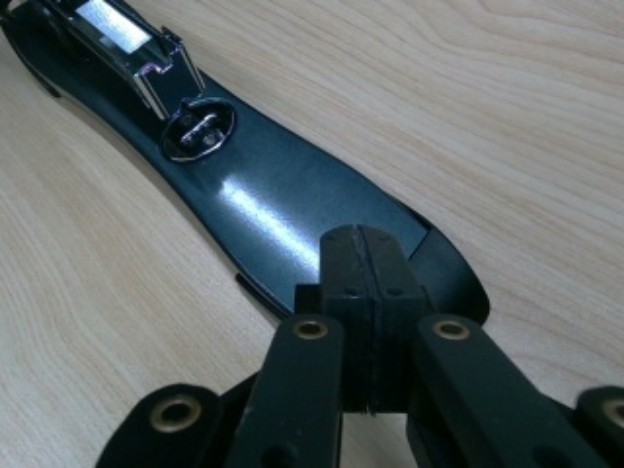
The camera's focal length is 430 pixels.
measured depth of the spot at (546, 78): 16 cm.
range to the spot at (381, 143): 15 cm.
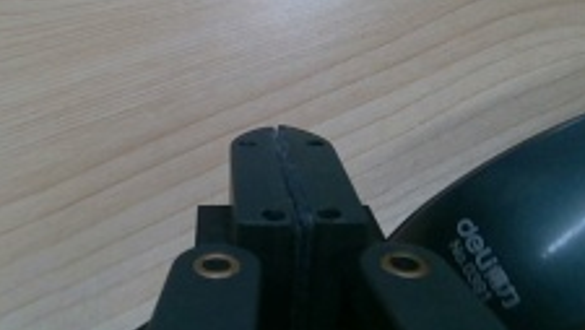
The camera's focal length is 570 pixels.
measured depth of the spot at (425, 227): 12 cm.
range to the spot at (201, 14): 24 cm.
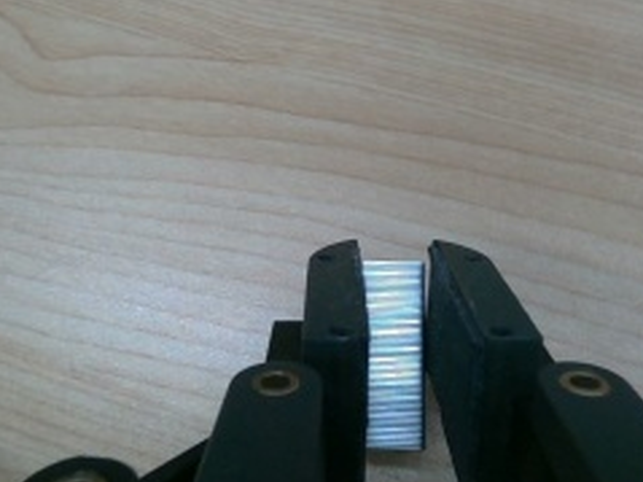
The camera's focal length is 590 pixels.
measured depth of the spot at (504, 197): 13 cm.
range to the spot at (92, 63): 16 cm.
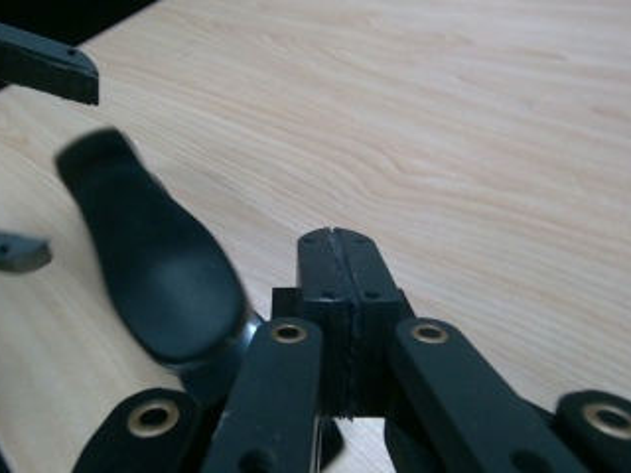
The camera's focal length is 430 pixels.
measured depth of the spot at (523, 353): 19 cm.
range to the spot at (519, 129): 28 cm.
